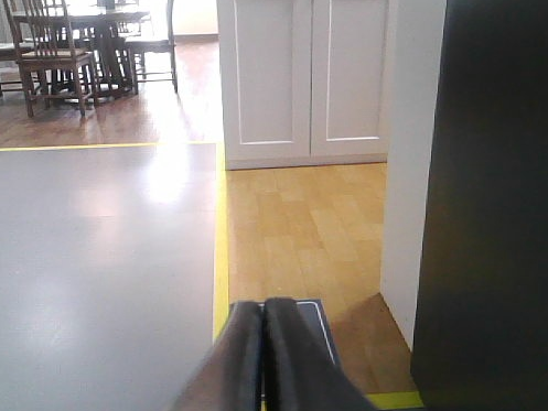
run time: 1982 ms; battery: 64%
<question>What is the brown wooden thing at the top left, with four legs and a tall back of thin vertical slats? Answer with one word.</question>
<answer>Chair</answer>
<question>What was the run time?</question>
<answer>The run time was 1982 ms.</answer>
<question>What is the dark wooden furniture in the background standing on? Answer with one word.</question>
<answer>Floor</answer>
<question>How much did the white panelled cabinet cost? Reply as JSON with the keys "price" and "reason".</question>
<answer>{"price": null, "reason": "The photo can't show what the cabinet cost."}</answer>
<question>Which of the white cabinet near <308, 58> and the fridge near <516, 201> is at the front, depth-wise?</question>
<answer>The closer one is the fridge.</answer>
